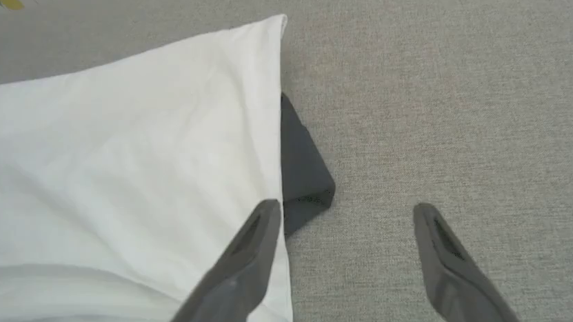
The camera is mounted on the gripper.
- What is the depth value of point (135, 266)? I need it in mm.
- Approx. 174 mm.
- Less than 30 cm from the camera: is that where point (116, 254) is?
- Yes.
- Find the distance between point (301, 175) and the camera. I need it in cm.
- Approx. 17.9 cm.
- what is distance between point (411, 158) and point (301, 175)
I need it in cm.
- Approx. 6.1 cm.
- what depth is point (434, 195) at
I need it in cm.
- Approx. 16.6 cm.
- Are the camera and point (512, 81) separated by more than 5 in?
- Yes.
